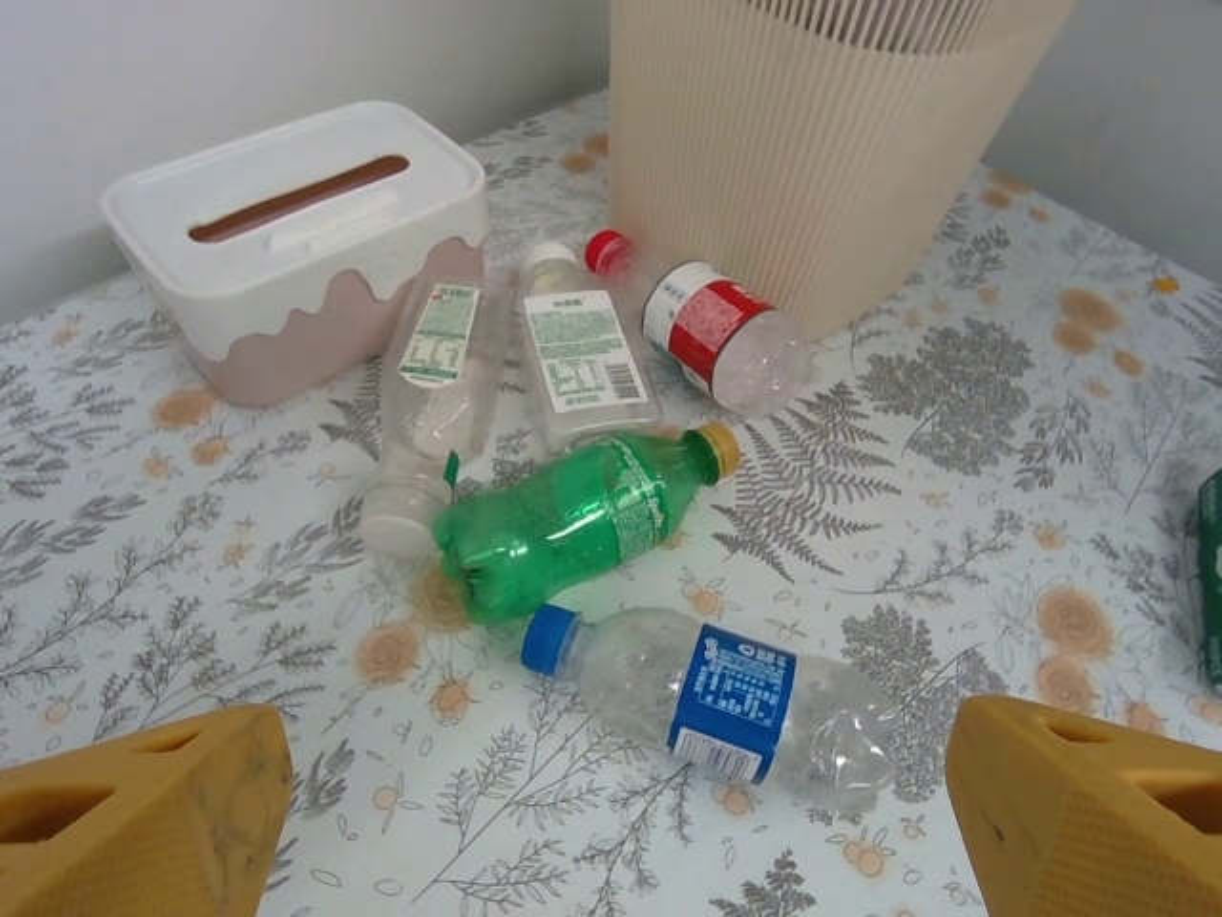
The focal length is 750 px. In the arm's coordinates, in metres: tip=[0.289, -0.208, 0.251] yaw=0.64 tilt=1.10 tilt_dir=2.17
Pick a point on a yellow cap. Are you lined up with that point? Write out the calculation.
Yellow cap: pixel (720, 449)
Going straight down, the gripper lands: below the picture
Gap right in the picture ≈ 0.073 m
Gap up in the picture ≈ 0.211 m
Picture right, in the arm's axes = (cos(yaw), sin(yaw)) = (cos(0.64), sin(0.64)) = (0.802, 0.597)
Picture up, in the arm's axes = (-sin(yaw), cos(yaw)) = (-0.597, 0.802)
Move = gap right × picture right + gap up × picture up = 0.073 × (0.802, 0.597) + 0.211 × (-0.597, 0.802) = (-0.067, 0.213) m
New position = tip + move = (0.289, -0.208) + (-0.067, 0.213) = (0.222, 0.005) m
Distance to move = √((-0.067)² + 0.213²) = 0.223 m
Lined up (within 0.02 m)? 0.223 ≥ 0.02, so no
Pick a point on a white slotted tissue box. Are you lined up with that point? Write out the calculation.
White slotted tissue box: pixel (296, 218)
Going straight down, the gripper lands: below the picture
Gap right in the picture ≈ -0.158 m
Gap up in the picture ≈ 0.322 m
Picture right, in the arm's axes = (cos(yaw), sin(yaw)) = (cos(0.64), sin(0.64)) = (0.802, 0.597)
Picture up, in the arm's axes = (-sin(yaw), cos(yaw)) = (-0.597, 0.802)
Move = gap right × picture right + gap up × picture up = -0.158 × (0.802, 0.597) + 0.322 × (-0.597, 0.802) = (-0.319, 0.164) m
New position = tip + move = (0.289, -0.208) + (-0.319, 0.164) = (-0.030, -0.044) m
Distance to move = √((-0.319)² + 0.164²) = 0.359 m
Lined up (within 0.02 m)? 0.359 ≥ 0.02, so no
